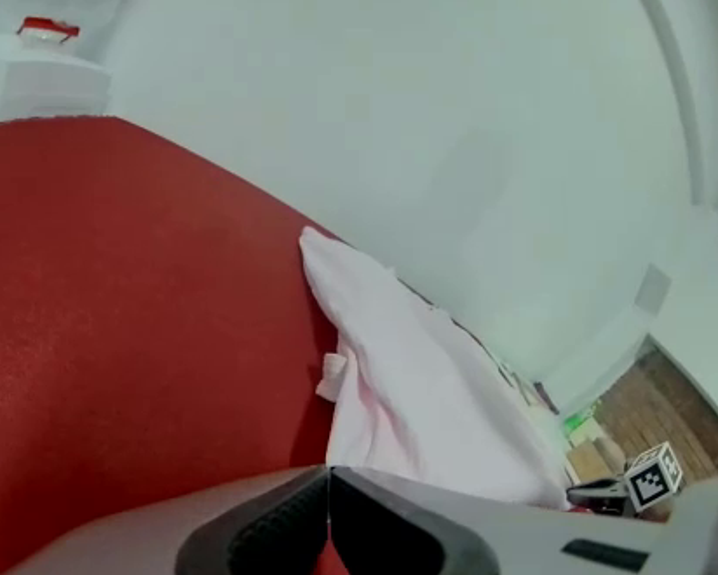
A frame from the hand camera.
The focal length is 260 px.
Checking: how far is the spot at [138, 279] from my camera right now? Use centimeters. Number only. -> 12.9
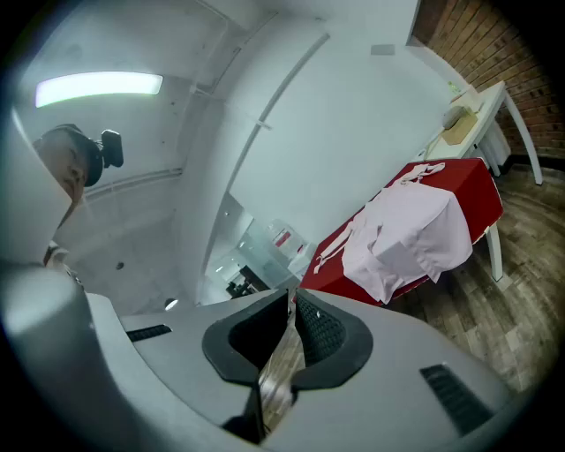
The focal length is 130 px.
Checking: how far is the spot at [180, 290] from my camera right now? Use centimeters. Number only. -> 405.0
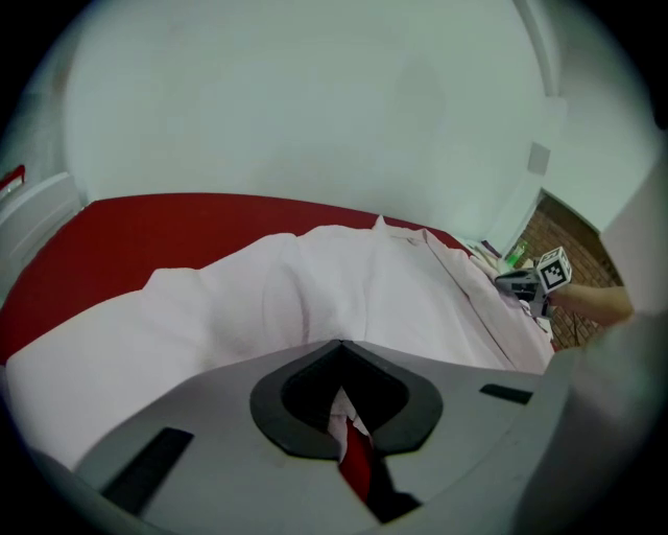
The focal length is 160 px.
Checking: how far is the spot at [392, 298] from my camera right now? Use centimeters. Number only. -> 16.0
